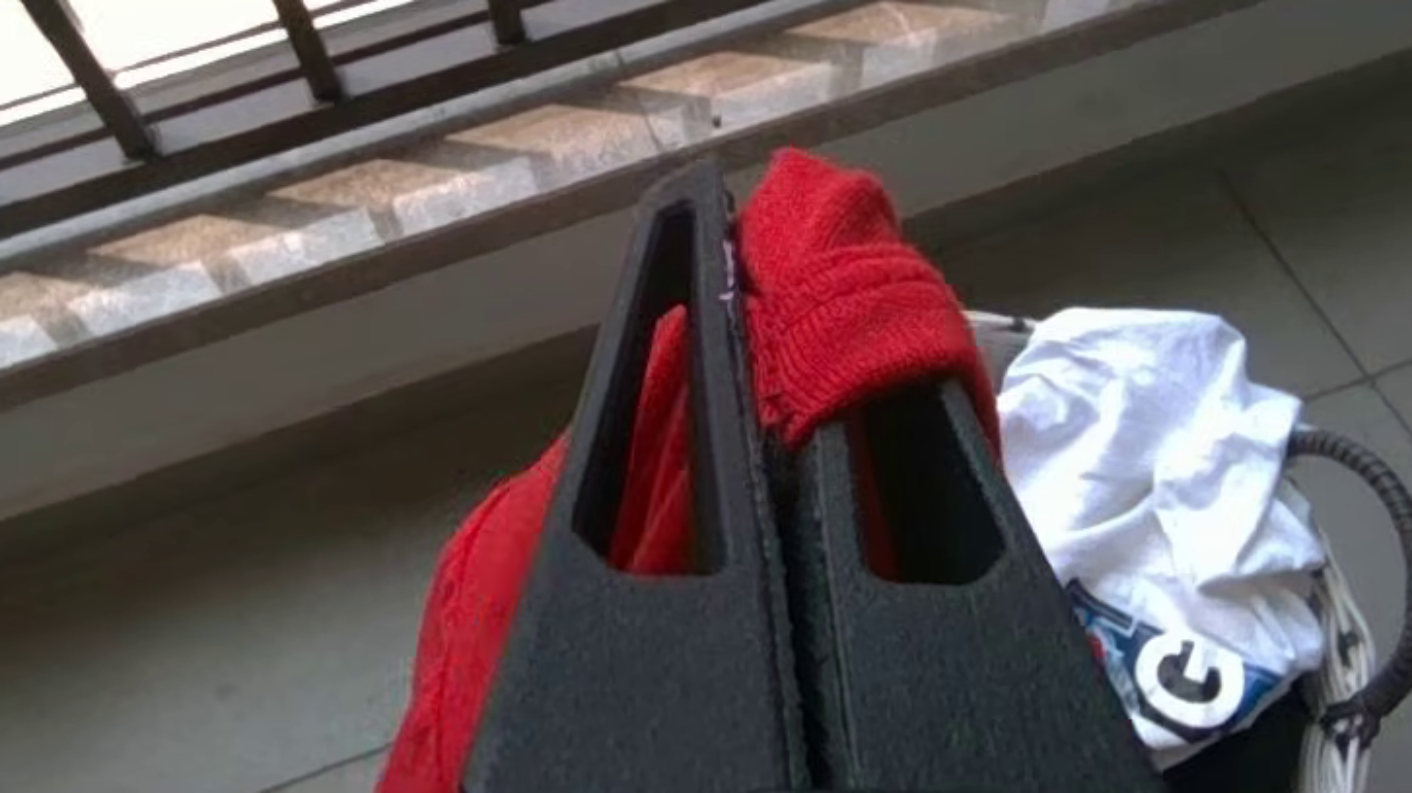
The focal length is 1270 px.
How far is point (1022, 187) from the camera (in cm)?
110.9
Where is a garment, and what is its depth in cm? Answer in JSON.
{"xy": [1165, 512], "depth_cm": 64.7}
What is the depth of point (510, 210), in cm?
91.3
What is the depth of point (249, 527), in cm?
101.3
